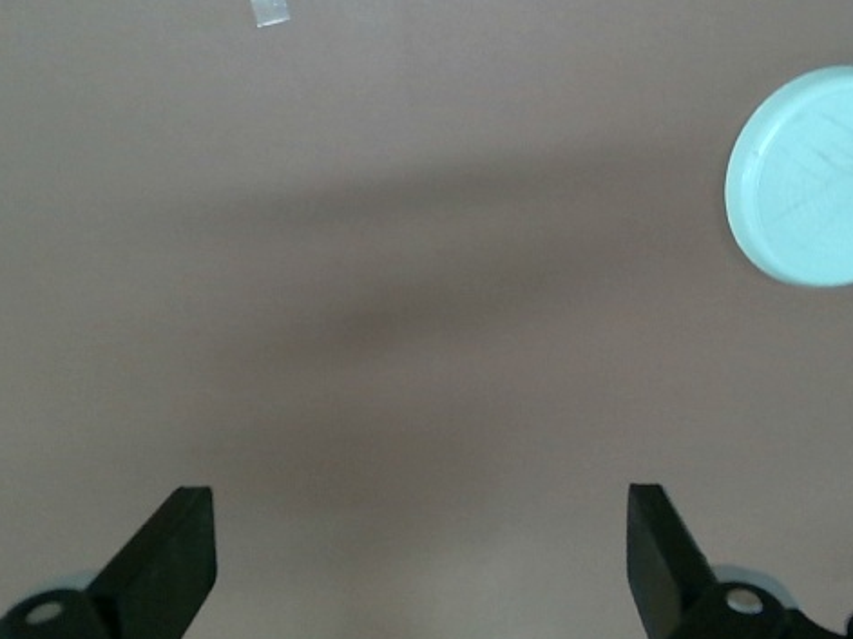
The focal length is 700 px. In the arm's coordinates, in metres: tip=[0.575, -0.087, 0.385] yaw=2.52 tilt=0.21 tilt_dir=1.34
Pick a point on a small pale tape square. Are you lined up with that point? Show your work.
Small pale tape square: pixel (265, 2)
Going straight down, the gripper lands at: (411, 177)
Error right in the image ≈ -0.100 m
Error up in the image ≈ 0.130 m
Image right, in the arm's axes = (cos(yaw), sin(yaw)) = (cos(2.52), sin(2.52)) = (-0.813, 0.582)
Image up, in the arm's axes = (-sin(yaw), cos(yaw)) = (-0.582, -0.813)
Move = error right × image right + error up × image up = -0.100 × (-0.813, 0.582) + 0.130 × (-0.582, -0.813) = (0.006, -0.164) m
Target = tip + move = (0.575, -0.087) + (0.006, -0.164) = (0.581, -0.251) m
Length of the move = √(0.006² + (-0.164)²) = 0.164 m
Lined up (within 0.02 m)? 0.164 ≥ 0.02, so no
